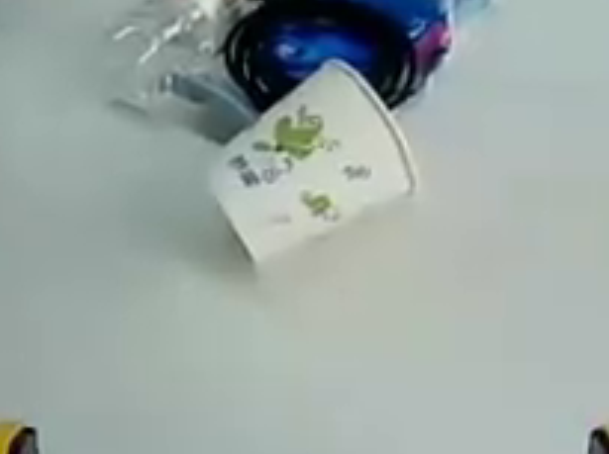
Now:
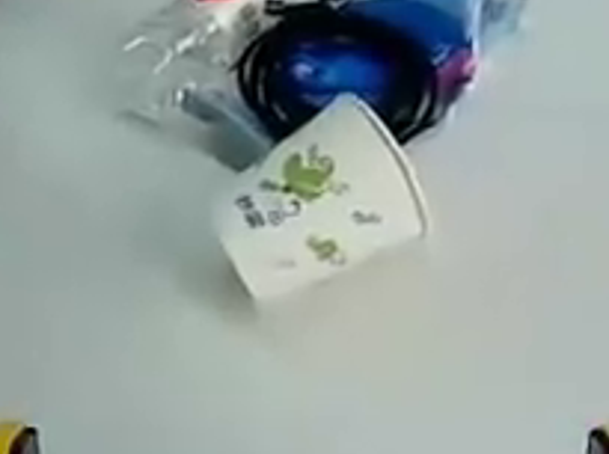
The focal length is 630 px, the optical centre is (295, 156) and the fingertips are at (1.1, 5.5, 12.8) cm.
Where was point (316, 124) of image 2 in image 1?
[303, 89]
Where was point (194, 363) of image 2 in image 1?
[193, 329]
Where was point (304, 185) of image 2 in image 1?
[295, 144]
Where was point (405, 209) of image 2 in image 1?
[393, 165]
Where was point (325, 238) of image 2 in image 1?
[318, 195]
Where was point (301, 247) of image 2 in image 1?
[296, 203]
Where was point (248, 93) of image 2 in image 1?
[234, 71]
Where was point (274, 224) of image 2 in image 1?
[269, 181]
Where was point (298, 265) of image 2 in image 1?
[293, 221]
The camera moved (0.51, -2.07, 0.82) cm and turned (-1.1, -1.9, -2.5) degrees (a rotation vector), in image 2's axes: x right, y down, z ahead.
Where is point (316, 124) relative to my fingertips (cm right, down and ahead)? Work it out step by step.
Same point in image 1: (303, 89)
Lens distortion: small
With the camera's turn undone = (303, 89) rotated by (1.1, 1.9, 2.5) degrees = (327, 78)
Parallax in y = 78 - 124 = -46 px
Pixels from centre = 78 - 156 = -78 px
Depth = (focal length * move down - pixels from centre * move ahead) / parallax = (630 * (-2.07) - (-78) * 0.82) / (-46) = (-1304.1 - (-63.96)) / (-46) = -1240.14 / (-46) = 27.0 cm
Right of the camera = (x - centre x) * depth / focal length = (316 - 295) * 27.0 / 630 = 0.9 cm
Down from the camera = (y - centre y) * depth / focal length = (124 - 156) * 27.0 / 630 = -1.4 cm
Offset = (right, down, depth) - fingertips = (0.9, -1.4, 27.0) - (1.1, 5.5, 12.8) = (-0.2, -6.9, 14.2) cm
Between the fingers? no
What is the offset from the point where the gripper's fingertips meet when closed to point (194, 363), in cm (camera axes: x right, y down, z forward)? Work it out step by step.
Same point in image 1: (193, 329)
Lens distortion: small
With the camera's turn undone = (193, 329) rotated by (1.1, 1.9, 2.5) degrees = (208, 311)
Parallax in y = 311 - 363 = -52 px
Pixels from centre = 311 - 156 = 155 px
Depth = (focal length * move down - pixels from centre * move ahead) / parallax = (630 * (-2.07) - 155 * 0.82) / (-52) = (-1304.1 - 127.1) / (-52) = -1431.2 / (-52) = 27.5 cm
Right of the camera ≈ -4.7 cm
Down from the camera ≈ 9.5 cm
Offset = (right, down, depth) - fingertips = (-4.7, 9.5, 27.5) - (1.1, 5.5, 12.8) = (-5.8, 4.0, 14.7) cm
Between the fingers? no
